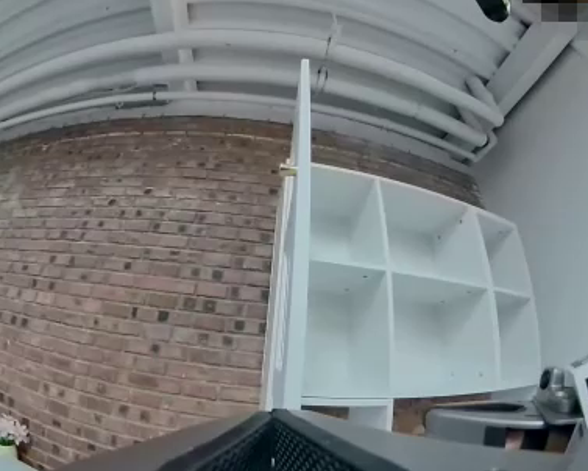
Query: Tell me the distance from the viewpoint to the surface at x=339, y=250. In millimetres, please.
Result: 848 millimetres from the camera.
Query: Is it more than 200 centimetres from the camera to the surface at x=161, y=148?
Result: No.
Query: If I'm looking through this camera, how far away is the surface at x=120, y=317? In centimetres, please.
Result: The camera is 66 centimetres from the surface at x=120, y=317.
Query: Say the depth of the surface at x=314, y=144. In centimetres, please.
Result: The depth is 123 centimetres.
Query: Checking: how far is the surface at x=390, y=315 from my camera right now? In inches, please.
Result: About 21 inches from the camera.
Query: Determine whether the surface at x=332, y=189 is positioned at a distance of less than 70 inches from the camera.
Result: Yes.
